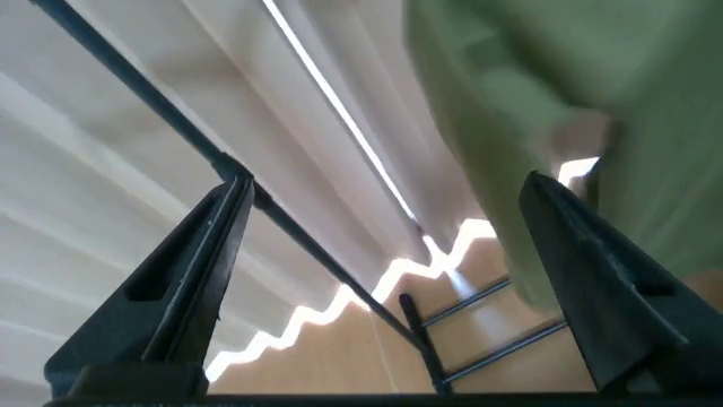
Which one's further back, the spot at pixel (408, 381) or the spot at pixel (286, 375)?

The spot at pixel (286, 375).

camera to the spot at pixel (98, 225) distance pls
In cm, please.

Roughly 68.0 centimeters.

Could you check which is nearer to the camera, the spot at pixel (458, 306) or the spot at pixel (163, 156)?

The spot at pixel (163, 156).

